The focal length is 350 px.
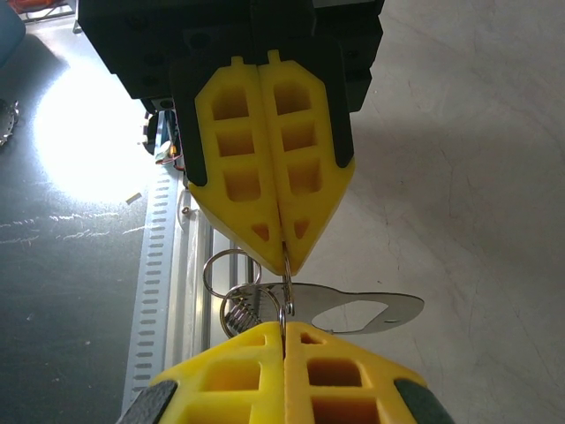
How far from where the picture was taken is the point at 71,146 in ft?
1.626

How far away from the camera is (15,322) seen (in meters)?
0.399

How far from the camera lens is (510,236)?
0.356m

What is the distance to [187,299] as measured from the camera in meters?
0.381

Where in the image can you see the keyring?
(286, 291)

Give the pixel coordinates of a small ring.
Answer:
(225, 265)

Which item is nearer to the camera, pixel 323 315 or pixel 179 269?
pixel 323 315

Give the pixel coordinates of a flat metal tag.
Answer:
(371, 309)

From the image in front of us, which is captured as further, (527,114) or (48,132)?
(48,132)

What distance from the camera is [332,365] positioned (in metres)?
0.072

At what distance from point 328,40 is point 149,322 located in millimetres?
359

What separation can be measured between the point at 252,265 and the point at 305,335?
30.7 centimetres

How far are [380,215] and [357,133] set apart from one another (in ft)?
0.371

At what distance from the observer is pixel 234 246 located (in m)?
0.401

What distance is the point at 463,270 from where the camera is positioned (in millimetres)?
349

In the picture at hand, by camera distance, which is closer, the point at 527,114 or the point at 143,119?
the point at 527,114

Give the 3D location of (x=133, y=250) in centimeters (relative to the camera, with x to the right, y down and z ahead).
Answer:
(-17.3, 4.5, 41.5)

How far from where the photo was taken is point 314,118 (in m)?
0.102

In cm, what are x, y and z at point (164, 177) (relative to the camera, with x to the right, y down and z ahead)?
(-14.8, -4.7, 45.1)
